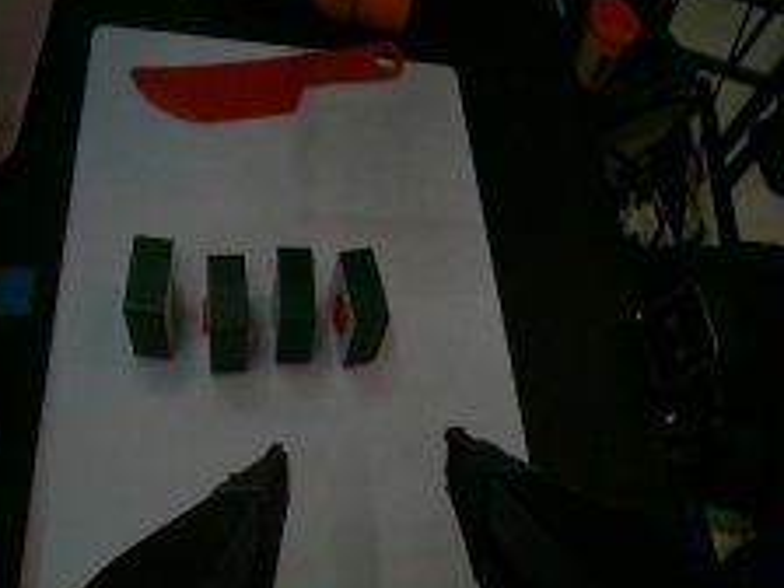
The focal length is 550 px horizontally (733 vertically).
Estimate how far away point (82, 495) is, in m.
0.263
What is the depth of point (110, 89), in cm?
34.2
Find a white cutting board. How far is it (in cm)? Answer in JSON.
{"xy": [456, 362], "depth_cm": 32.8}
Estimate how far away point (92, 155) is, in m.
0.325
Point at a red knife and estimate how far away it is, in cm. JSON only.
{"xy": [274, 82], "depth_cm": 36.9}
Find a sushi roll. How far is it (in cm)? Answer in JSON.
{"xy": [229, 316], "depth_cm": 26.9}
